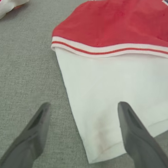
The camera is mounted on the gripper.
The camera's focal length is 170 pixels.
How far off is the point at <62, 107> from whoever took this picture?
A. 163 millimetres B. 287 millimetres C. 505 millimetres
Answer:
A
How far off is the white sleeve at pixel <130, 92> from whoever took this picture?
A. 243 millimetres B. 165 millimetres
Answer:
B
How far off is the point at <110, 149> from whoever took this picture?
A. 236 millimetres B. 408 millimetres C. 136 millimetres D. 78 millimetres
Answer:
C
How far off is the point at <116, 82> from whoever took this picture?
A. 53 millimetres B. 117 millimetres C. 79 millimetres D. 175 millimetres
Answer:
D
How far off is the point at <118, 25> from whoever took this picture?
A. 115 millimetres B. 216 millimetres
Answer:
B
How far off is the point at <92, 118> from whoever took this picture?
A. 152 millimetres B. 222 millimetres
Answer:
A
